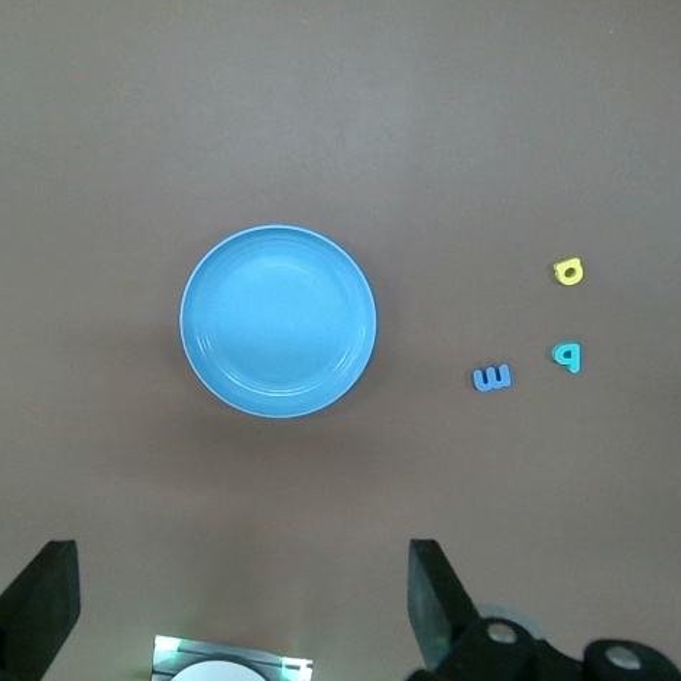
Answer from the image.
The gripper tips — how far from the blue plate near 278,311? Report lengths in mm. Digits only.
429

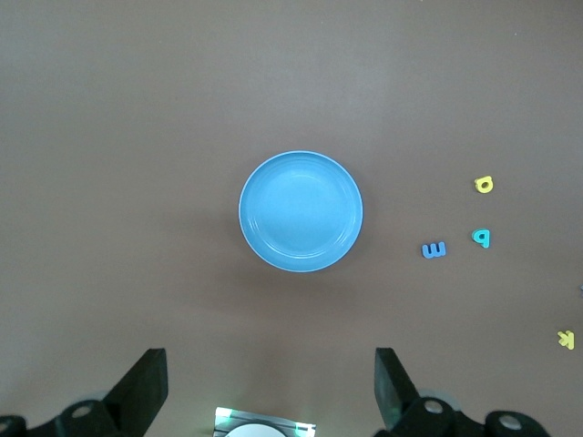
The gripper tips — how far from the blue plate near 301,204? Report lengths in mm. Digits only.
428

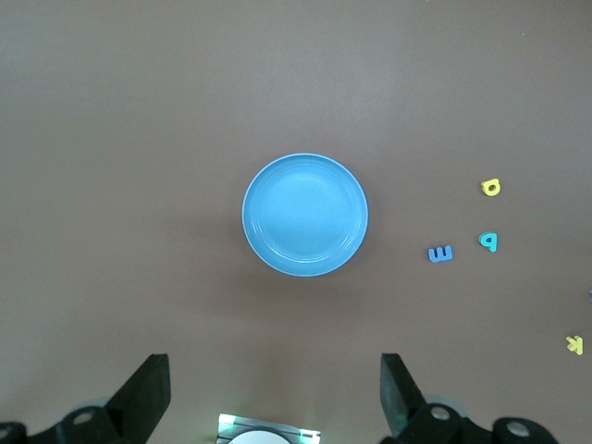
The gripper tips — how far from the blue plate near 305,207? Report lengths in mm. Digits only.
428

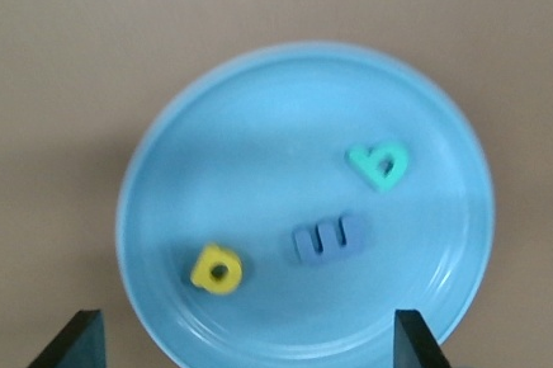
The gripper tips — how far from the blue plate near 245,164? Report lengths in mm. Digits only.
113

